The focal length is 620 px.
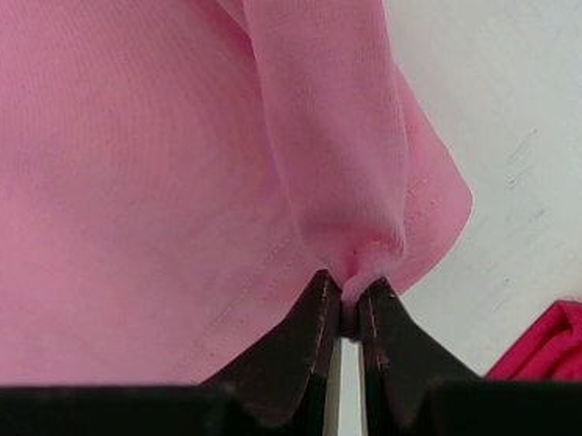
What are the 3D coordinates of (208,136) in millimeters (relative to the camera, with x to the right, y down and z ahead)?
(-21, -22, 166)

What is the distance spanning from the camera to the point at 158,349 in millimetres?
200

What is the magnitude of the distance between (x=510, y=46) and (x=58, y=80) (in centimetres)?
12.8

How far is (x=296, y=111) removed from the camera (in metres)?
0.140

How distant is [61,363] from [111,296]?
0.027 meters

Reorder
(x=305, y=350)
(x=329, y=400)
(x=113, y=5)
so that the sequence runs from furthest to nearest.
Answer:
(x=113, y=5), (x=305, y=350), (x=329, y=400)

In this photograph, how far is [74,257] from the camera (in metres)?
0.173

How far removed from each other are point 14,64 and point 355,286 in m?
0.091

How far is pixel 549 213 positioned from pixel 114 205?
157 millimetres

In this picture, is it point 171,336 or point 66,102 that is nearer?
point 66,102

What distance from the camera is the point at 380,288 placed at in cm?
12.6

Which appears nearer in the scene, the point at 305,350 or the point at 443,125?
the point at 305,350

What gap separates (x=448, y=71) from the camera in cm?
18.0

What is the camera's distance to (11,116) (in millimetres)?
148

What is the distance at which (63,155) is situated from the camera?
15.7 centimetres

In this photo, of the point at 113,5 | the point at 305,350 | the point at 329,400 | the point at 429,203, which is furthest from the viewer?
the point at 429,203

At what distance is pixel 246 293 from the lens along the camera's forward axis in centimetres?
19.9

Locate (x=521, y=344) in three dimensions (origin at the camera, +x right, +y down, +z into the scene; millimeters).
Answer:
(101, 56, 263)

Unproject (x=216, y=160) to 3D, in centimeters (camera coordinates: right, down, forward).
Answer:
(-2.0, -1.6, 17.0)

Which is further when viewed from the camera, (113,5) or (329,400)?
(113,5)

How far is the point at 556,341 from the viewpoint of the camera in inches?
10.30

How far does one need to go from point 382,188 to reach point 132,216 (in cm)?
7.0
